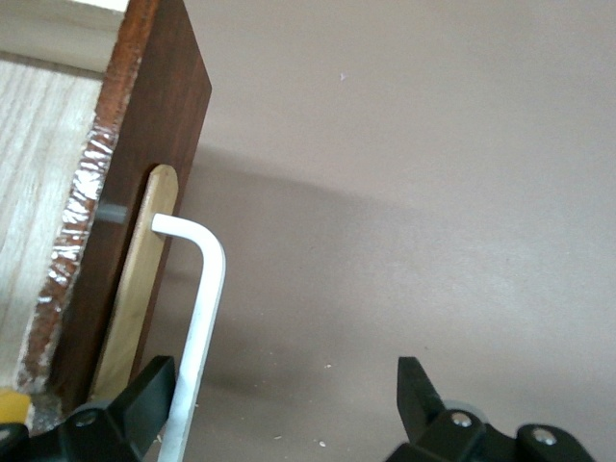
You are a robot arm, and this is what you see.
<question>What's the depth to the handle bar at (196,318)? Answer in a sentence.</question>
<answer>The distance from the camera to the handle bar at (196,318) is 13.8cm.</answer>
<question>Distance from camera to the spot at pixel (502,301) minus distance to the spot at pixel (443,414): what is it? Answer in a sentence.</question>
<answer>The depth gap between the spot at pixel (443,414) and the farther spot at pixel (502,301) is 17.9cm.</answer>
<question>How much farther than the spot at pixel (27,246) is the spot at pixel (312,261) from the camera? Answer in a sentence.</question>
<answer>The depth gap between the spot at pixel (27,246) and the farther spot at pixel (312,261) is 10.7cm.</answer>
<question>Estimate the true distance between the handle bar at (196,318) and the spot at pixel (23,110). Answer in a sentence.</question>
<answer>The distance separating the handle bar at (196,318) and the spot at pixel (23,110) is roughly 15.4cm.</answer>
